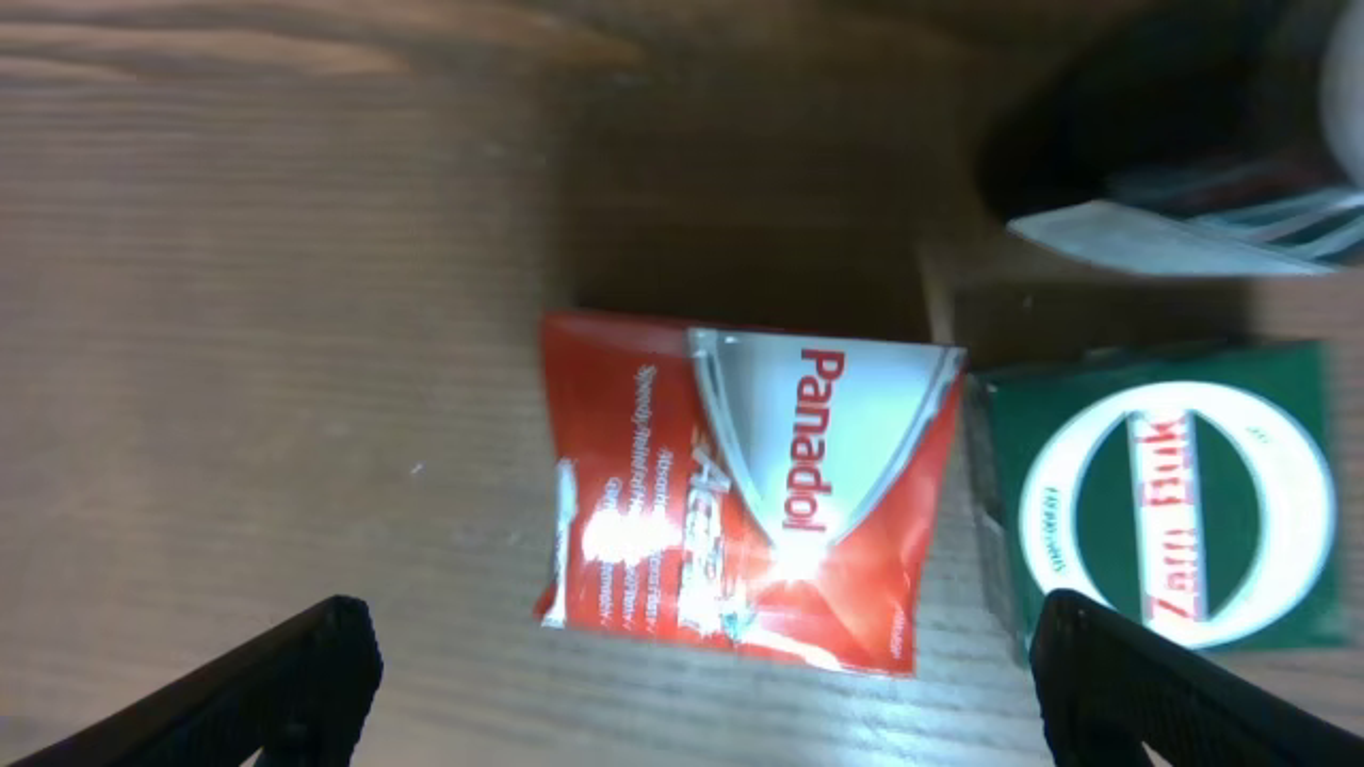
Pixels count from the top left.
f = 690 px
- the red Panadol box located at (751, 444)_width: 3.0 in
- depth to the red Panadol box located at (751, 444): 5.4 in
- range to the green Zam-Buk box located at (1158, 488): 5.4 in
